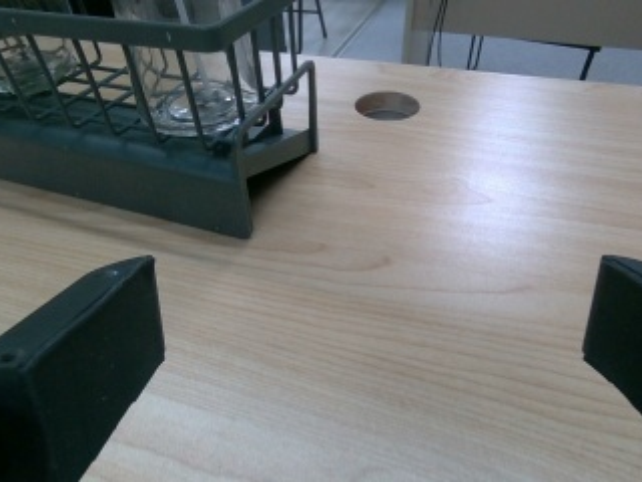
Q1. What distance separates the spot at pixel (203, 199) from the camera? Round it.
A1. 22 centimetres

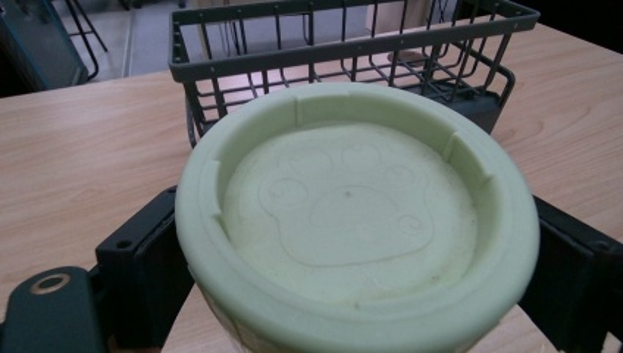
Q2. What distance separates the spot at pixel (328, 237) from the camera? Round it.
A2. 7 centimetres

